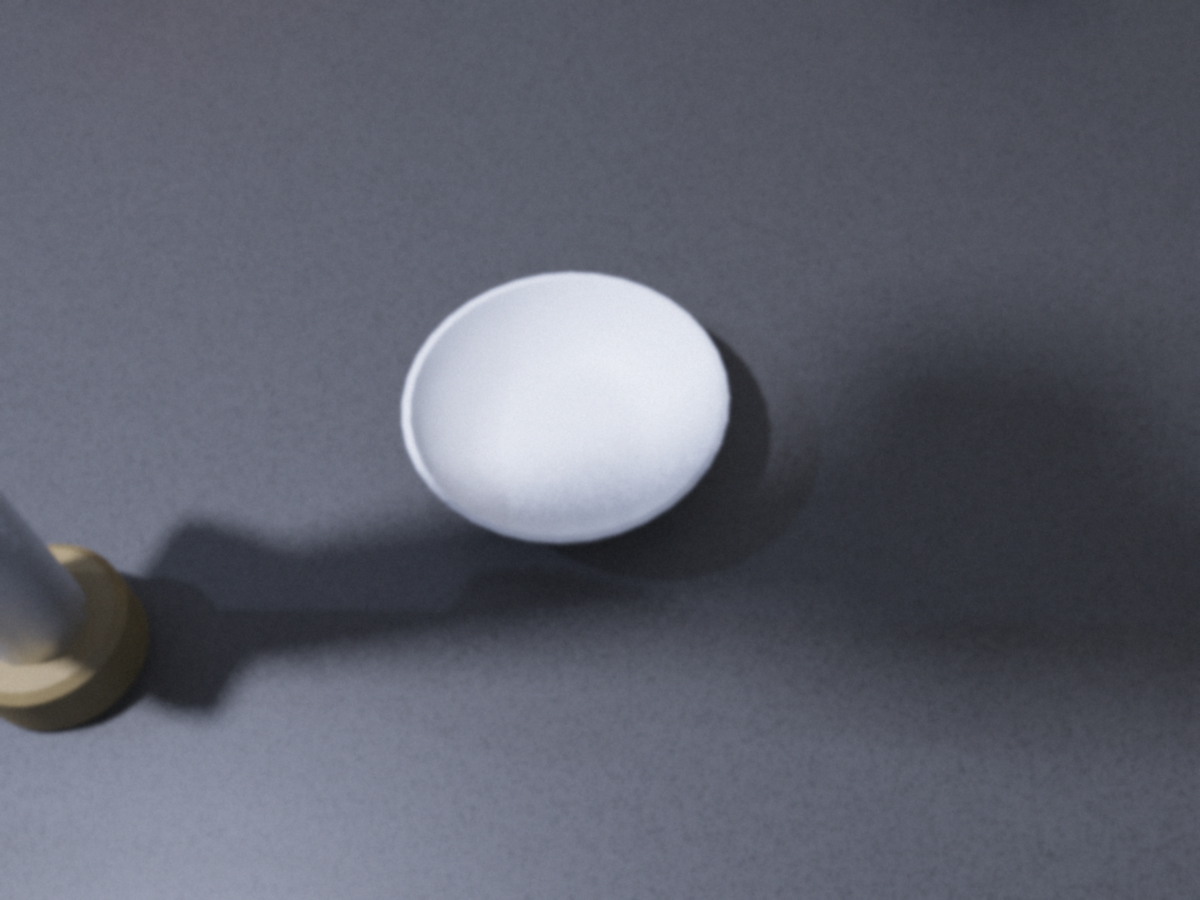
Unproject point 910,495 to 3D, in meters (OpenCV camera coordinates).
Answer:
(0.140, 0.021, 0.595)

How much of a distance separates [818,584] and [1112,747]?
5.26 inches

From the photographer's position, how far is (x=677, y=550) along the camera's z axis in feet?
1.918

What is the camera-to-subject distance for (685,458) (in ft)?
1.937

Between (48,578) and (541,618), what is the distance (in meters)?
0.198

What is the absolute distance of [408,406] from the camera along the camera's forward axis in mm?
590

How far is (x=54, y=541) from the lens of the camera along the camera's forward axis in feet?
1.973

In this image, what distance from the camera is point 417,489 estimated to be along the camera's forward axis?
608 mm

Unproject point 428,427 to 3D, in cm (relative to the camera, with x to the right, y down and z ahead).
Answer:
(-7.8, -1.0, 59.8)

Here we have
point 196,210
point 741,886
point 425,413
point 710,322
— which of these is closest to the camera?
point 741,886

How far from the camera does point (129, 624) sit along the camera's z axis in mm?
547

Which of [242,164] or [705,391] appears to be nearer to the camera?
[705,391]

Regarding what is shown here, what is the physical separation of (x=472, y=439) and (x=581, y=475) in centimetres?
5.4

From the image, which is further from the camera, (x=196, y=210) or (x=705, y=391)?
(x=196, y=210)

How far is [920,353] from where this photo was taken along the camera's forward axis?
0.637m

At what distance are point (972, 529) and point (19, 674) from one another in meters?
0.405

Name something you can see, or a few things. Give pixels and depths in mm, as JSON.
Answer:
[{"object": "bowl", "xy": [565, 408], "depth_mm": 624}]

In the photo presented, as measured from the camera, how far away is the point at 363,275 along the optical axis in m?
0.679
